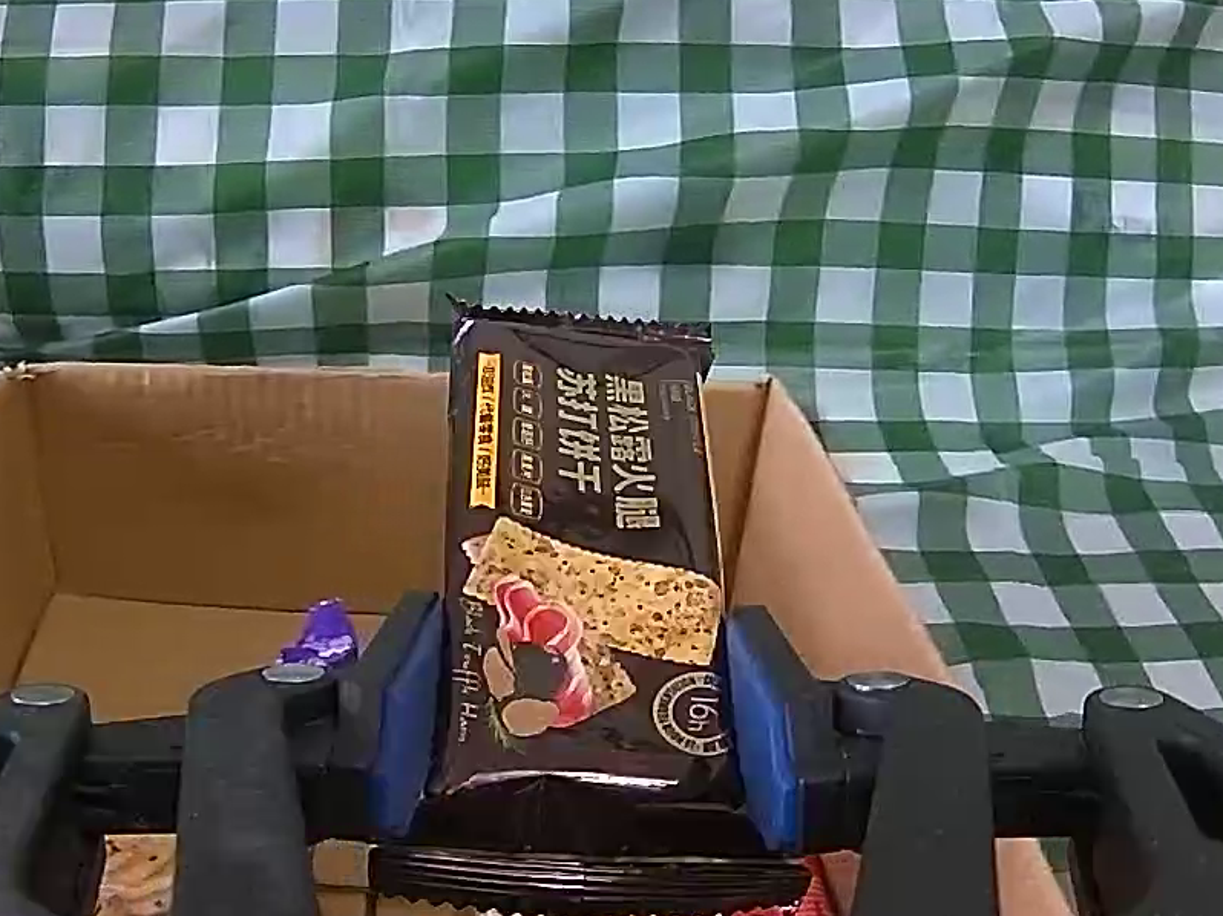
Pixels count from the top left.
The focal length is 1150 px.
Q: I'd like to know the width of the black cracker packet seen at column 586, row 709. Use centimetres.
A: The black cracker packet seen at column 586, row 709: about 3.6 centimetres.
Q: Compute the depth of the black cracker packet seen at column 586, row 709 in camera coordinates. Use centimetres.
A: Roughly 13.1 centimetres from the viewpoint.
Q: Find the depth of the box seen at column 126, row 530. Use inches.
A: 16.0 inches from the camera.
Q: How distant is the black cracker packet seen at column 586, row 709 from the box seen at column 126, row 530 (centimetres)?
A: Approximately 32.6 centimetres.
